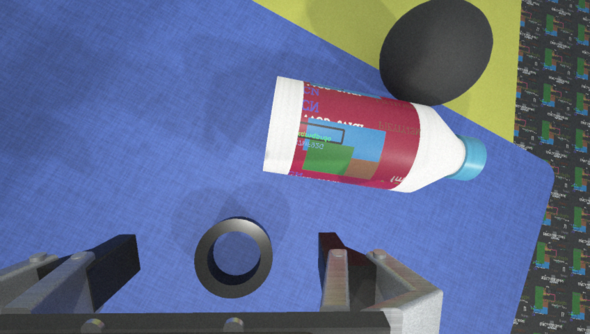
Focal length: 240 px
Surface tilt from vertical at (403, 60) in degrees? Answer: 24 degrees
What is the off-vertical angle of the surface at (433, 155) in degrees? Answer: 71 degrees
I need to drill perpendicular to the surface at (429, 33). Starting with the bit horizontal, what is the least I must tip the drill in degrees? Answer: 53 degrees
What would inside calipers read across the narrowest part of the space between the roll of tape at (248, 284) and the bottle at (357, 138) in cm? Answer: 3.3 centimetres
